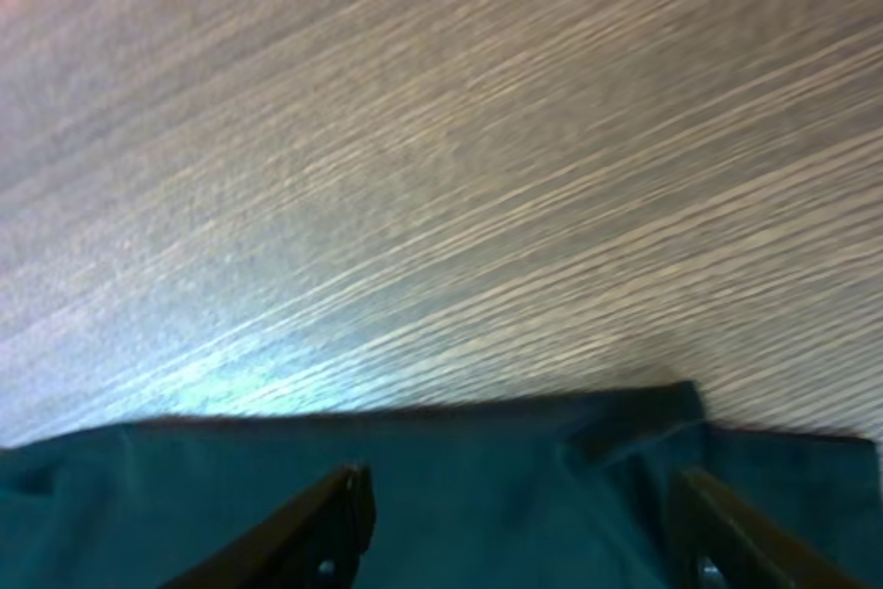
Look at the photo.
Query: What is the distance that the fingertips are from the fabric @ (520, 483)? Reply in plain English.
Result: The distance separating the fabric @ (520, 483) from the fingertips is 6.9 centimeters.
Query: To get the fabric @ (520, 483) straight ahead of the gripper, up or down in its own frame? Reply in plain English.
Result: In the gripper frame, pointing straight at the fabric @ (520, 483) requires the gripper to move down.
